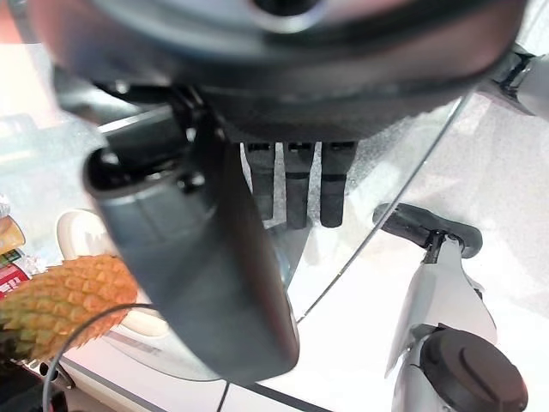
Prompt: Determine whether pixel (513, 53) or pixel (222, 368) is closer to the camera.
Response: Pixel (222, 368).

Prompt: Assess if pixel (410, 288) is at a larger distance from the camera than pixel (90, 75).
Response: Yes.

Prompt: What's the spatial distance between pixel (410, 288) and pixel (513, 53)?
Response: 388 millimetres.

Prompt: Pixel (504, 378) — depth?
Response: 217 millimetres.

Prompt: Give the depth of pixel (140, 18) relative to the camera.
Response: 38 millimetres.

